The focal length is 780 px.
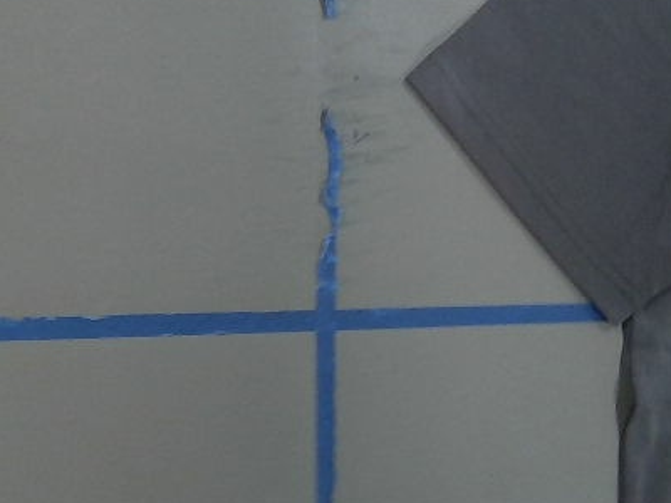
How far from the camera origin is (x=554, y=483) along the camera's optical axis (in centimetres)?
39.8

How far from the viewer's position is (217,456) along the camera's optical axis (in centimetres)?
35.6

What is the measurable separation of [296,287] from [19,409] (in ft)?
0.426

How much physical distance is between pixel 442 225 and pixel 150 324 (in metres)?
0.148

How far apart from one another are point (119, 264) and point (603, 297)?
0.245m

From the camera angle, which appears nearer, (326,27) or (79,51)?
(79,51)

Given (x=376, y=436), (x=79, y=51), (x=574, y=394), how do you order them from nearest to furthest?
(x=79, y=51) < (x=376, y=436) < (x=574, y=394)

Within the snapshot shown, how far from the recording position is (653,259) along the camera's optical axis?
419mm

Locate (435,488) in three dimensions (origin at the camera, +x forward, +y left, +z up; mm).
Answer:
(381, -49, -117)

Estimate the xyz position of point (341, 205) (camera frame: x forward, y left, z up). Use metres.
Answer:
(0.377, -0.003, 0.022)

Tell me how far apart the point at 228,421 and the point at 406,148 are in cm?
15.7

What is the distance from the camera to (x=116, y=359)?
347mm

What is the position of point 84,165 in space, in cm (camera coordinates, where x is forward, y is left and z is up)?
(34.8, 11.0, 3.8)

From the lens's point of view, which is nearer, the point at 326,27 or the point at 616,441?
the point at 326,27

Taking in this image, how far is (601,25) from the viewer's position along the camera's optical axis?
0.419 meters

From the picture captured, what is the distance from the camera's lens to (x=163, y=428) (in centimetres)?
35.1

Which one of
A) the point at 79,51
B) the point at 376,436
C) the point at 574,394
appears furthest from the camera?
the point at 574,394

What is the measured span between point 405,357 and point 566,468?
107mm

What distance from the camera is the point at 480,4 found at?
40.1 cm

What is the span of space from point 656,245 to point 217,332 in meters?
0.241

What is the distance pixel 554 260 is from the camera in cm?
40.3

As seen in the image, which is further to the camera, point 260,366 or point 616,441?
point 616,441

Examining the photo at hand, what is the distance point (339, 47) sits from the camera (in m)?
0.380
